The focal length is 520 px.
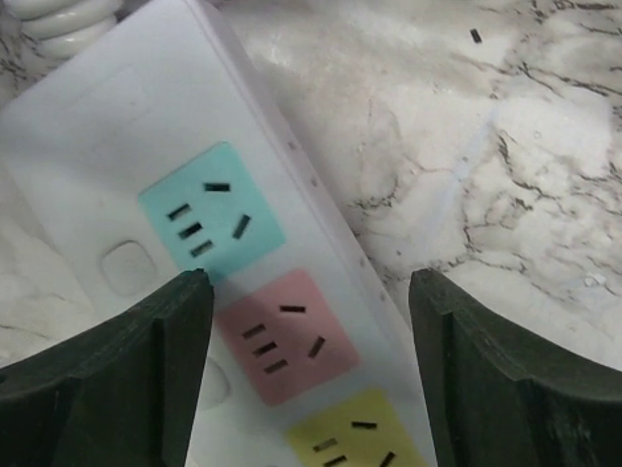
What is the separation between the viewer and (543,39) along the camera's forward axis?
182mm

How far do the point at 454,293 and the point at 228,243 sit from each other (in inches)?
2.49

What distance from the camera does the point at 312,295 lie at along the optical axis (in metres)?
0.147

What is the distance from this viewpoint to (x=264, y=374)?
0.156 metres

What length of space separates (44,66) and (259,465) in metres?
0.184

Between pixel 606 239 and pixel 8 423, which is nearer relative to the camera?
pixel 8 423

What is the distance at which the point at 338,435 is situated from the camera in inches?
6.11

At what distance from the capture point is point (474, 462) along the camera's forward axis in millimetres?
91

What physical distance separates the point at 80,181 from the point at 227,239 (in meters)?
0.048

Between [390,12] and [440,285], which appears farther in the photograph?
[390,12]

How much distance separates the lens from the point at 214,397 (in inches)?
6.21

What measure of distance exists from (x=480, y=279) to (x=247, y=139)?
10.6 cm

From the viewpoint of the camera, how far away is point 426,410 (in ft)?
0.482

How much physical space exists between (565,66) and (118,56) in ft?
0.492

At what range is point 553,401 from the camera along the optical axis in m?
0.058

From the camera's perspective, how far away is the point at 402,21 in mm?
191

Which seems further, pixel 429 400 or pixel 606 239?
pixel 606 239

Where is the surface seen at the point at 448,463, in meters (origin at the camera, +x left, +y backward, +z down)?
(-0.030, -0.111, 0.049)

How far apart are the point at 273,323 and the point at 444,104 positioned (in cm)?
10.4

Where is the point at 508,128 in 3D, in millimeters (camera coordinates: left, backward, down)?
(-73, -187, -39)

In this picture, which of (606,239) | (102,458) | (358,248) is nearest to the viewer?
(102,458)

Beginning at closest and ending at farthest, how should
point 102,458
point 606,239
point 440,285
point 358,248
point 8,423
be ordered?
point 8,423, point 102,458, point 440,285, point 358,248, point 606,239

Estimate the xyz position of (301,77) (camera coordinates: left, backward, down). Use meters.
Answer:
(0.004, -0.201, -0.061)
